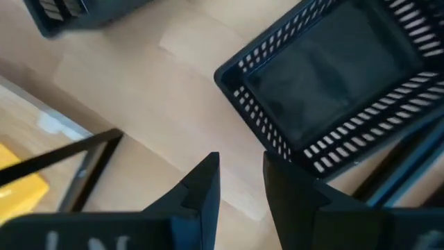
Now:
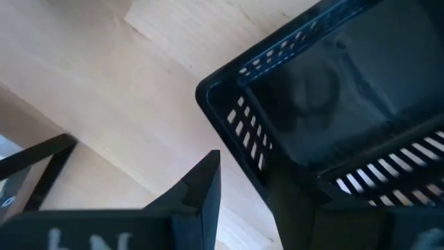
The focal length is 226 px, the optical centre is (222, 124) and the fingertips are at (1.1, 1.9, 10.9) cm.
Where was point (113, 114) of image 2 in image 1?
[150, 111]
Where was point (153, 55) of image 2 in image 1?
[179, 67]
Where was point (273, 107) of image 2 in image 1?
[267, 96]
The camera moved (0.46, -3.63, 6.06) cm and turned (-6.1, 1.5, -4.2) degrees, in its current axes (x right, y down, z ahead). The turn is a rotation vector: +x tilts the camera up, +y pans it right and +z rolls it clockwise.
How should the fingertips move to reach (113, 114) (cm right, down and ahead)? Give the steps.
In image 1: (150, 111)
Lens distortion: small
Without the rotation = (150, 111) rotated by (6.1, -1.5, 4.2) degrees = (144, 81)
Disparity in y = 81 - 114 = -33 px
Pixels from centre = 81 - 124 = -43 px
Depth = (focal length * move down - pixels from centre * move ahead) / disparity = (226 * (-3.63) - (-43) * 6.06) / (-33) = (-820.38 - (-260.58)) / (-33) = -559.8 / (-33) = 17.0 cm
Right of the camera = (x - centre x) * depth / focal length = (113 - 222) * 17.0 / 226 = -8.2 cm
Down from the camera = (y - centre y) * depth / focal length = (114 - 124) * 17.0 / 226 = -0.8 cm
Offset = (right, down, depth) - fingertips = (-8.2, -0.8, 17.0) - (1.1, 1.9, 10.9) = (-9.3, -2.7, 6.1) cm
Between the fingers? no
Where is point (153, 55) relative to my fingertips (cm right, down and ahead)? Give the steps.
In image 1: (179, 67)
Lens distortion: small
Without the rotation = (179, 67) rotated by (6.1, -1.5, 4.2) degrees = (177, 37)
Disparity in x = 177 - 153 = 24 px
Pixels from centre = 177 - 222 = -45 px
Depth = (focal length * move right - pixels from centre * move ahead) / disparity = (226 * 0.46 - (-45) * 6.06) / 24 = (103.96 - (-272.7)) / 24 = 376.66 / 24 = 15.7 cm
Right of the camera = (x - centre x) * depth / focal length = (153 - 222) * 15.7 / 226 = -4.8 cm
Down from the camera = (y - centre y) * depth / focal length = (55 - 124) * 15.7 / 226 = -4.8 cm
Offset = (right, down, depth) - fingertips = (-4.8, -4.8, 15.7) - (1.1, 1.9, 10.9) = (-5.9, -6.7, 4.8) cm
Between the fingers? no
